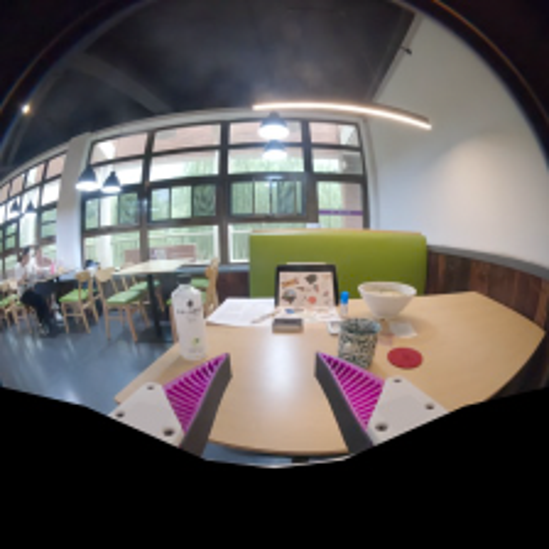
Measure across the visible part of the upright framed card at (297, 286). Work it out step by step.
True size ≈ 24.7 cm
Endpoints: (275, 286), (336, 286)
Size in pixels = 336 − 275 = 61 px
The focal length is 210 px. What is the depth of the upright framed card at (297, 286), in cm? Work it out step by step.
Distance = focal length × true size / size in pixels = 210 × 24.7 / 61 = 85.0 cm
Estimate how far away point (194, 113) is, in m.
2.502
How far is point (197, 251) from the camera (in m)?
3.116
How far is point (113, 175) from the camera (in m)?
1.891
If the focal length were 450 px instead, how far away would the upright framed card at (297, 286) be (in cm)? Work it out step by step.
Distance = focal length × true size / size in pixels = 450 × 24.7 / 61 = 182.2 cm
